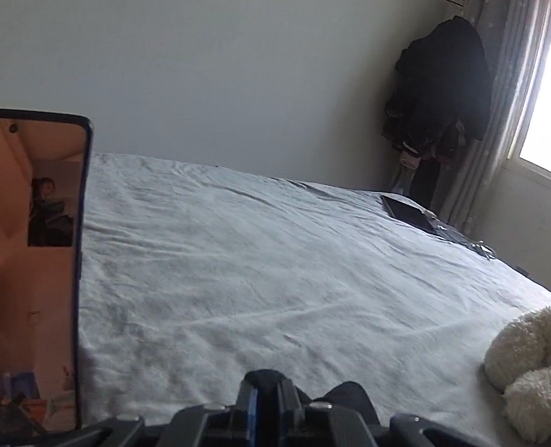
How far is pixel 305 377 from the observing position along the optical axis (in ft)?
0.914

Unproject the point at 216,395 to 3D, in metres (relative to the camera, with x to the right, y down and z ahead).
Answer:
(-0.037, 0.106, 0.229)

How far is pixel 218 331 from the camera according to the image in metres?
0.302

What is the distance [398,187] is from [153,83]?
164.8 centimetres

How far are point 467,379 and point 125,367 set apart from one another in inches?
12.64

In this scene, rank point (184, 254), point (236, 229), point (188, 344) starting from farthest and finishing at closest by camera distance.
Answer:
point (236, 229) → point (184, 254) → point (188, 344)

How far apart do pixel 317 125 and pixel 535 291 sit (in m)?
1.306

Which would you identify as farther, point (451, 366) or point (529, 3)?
point (529, 3)

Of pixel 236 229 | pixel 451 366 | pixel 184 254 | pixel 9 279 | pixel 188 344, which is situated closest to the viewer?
pixel 9 279

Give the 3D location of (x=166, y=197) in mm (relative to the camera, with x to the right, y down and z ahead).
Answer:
(-170, -45, 613)

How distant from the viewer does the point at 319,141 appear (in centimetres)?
202.3

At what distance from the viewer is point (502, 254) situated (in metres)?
2.125

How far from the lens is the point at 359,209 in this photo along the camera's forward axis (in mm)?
1113

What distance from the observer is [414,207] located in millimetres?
1423

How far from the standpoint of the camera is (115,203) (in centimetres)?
52.3

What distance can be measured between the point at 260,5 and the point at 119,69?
2.098 feet

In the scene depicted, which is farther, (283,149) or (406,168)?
(406,168)

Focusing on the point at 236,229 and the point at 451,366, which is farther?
the point at 236,229

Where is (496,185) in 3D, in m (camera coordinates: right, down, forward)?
(1.346, -0.283, 2.173)

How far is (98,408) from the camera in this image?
0.189m

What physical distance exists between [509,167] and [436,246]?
5.058 feet

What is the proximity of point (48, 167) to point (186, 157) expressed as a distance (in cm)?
147.2

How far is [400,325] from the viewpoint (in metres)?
0.422
